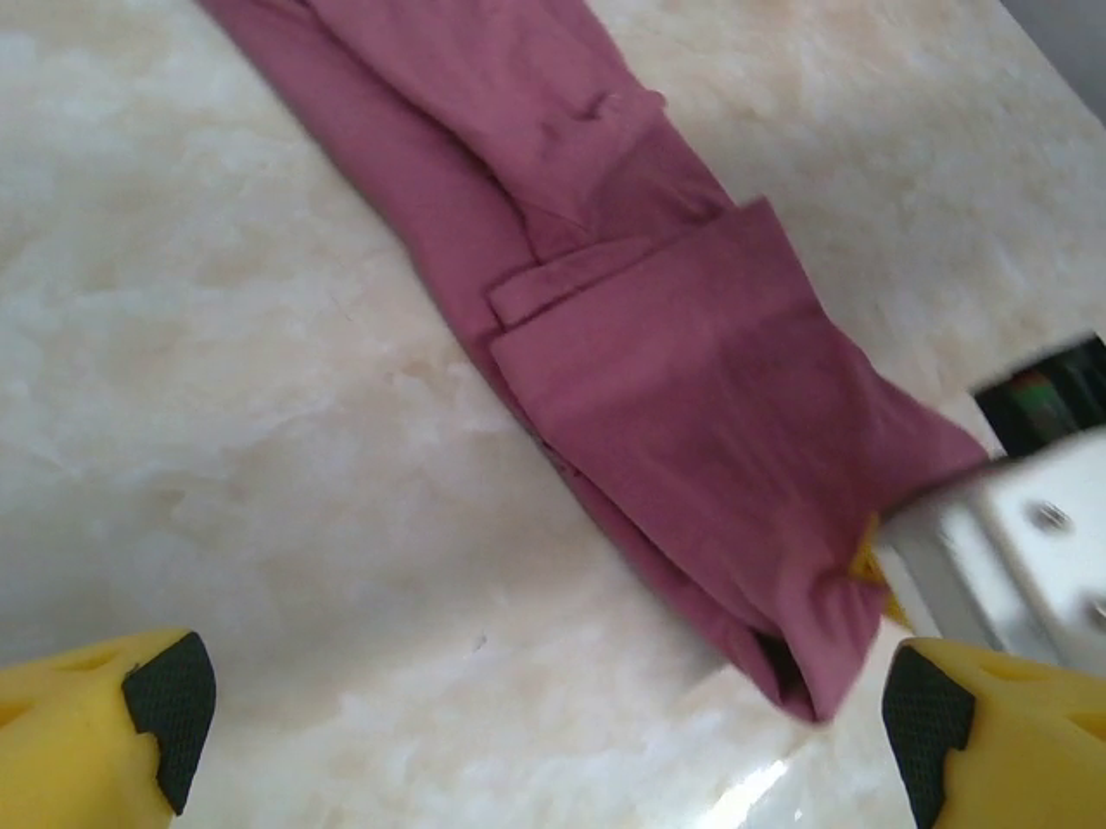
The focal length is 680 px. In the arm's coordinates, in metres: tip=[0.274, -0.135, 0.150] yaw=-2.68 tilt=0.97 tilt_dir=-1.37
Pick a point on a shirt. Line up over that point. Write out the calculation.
Shirt: at (657, 365)
Where the gripper would land: (387, 715)
Gap right in the picture: about 0.094 m
Gap up in the picture: about 0.137 m
Picture right, in the arm's axes = (cos(yaw), sin(yaw)) = (cos(-2.68), sin(-2.68)) = (-0.895, -0.445)
Picture up, in the arm's axes = (-sin(yaw), cos(yaw)) = (0.445, -0.895)
Move = gap right * picture right + gap up * picture up = 0.094 * (-0.895, -0.445) + 0.137 * (0.445, -0.895) = (-0.023, -0.164) m
New position = tip + move = (0.274, -0.135) + (-0.023, -0.164) = (0.251, -0.299) m
Length of the move = sqrt((-0.023)^2 + (-0.164)^2) = 0.166 m
Lined up to begin with (within 0.02 m)? 0.166 >= 0.02, so no
